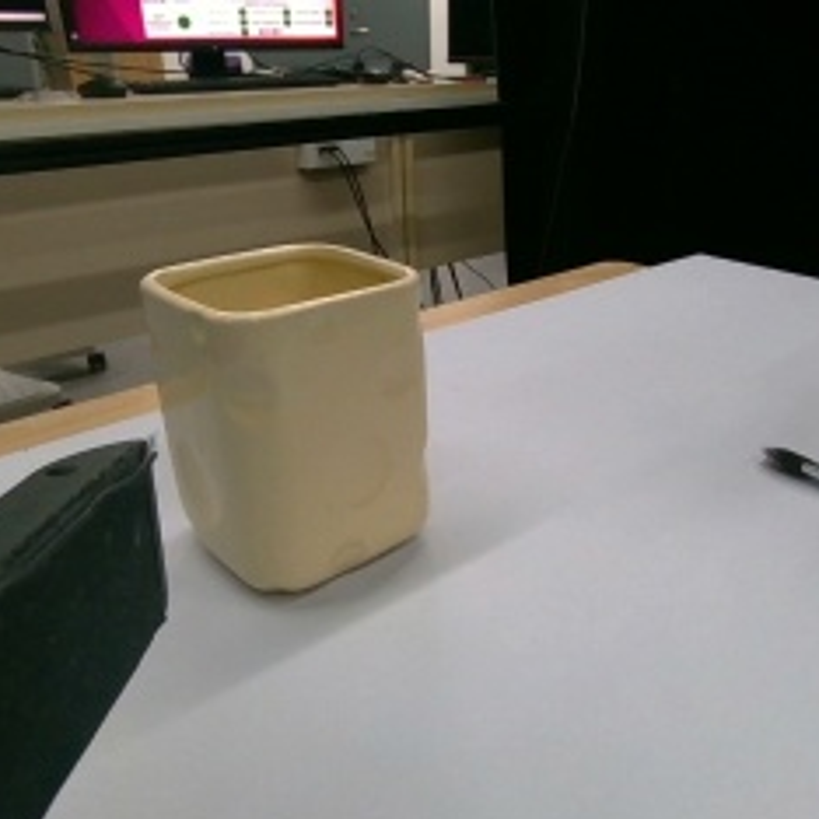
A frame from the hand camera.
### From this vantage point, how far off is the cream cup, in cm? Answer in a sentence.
In camera coordinates, the cream cup has a depth of 24.2cm.

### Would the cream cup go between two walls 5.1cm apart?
Nope.

